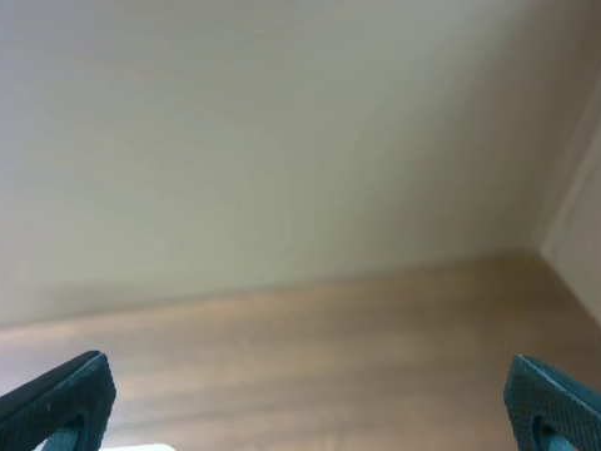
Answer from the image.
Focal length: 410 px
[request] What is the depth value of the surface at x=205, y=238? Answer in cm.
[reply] 69.2 cm
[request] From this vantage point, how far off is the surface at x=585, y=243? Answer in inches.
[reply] 27.7 in
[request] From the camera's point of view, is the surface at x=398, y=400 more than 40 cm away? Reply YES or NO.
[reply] YES
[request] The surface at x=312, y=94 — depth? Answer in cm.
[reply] 54.8 cm
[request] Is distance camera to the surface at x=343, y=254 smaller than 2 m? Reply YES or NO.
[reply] YES
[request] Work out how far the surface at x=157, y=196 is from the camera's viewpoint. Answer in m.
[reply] 0.624 m
